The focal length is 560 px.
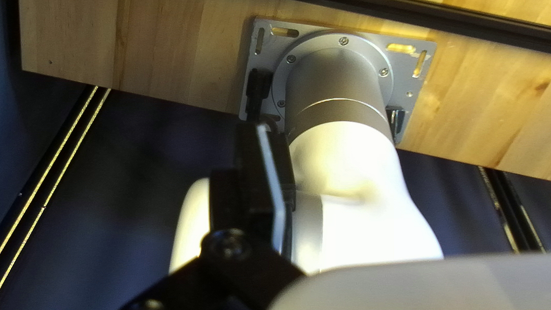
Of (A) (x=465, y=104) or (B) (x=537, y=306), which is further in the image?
(A) (x=465, y=104)

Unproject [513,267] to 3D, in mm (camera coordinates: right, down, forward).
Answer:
(33, 16, 84)

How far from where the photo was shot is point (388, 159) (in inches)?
16.30

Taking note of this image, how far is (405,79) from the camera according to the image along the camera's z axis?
60.0 cm

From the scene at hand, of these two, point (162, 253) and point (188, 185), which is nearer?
point (162, 253)

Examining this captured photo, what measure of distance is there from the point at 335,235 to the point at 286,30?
279mm

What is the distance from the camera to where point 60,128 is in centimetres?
87.1

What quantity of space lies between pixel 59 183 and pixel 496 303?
816 mm

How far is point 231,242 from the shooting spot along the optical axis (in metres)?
0.104

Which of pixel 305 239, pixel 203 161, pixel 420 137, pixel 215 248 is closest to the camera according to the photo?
pixel 215 248

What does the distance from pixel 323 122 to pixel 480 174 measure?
0.492m

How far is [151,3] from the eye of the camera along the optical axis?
1.831 feet

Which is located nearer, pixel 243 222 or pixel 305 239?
pixel 243 222

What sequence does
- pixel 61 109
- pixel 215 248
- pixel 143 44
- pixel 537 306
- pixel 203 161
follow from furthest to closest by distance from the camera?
pixel 203 161 → pixel 61 109 → pixel 143 44 → pixel 215 248 → pixel 537 306

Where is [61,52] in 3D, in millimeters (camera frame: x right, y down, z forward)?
(-238, -114, 591)

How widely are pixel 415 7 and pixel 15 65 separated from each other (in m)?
0.454

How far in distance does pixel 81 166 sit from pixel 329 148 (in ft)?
1.767

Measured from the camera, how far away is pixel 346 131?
17.30 inches

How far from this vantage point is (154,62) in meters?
0.596

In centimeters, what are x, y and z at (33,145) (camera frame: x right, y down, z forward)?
(-35.0, -1.4, 76.3)

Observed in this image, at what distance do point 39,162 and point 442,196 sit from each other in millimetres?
589

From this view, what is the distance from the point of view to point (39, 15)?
56.6 centimetres

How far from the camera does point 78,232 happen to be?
2.506 ft
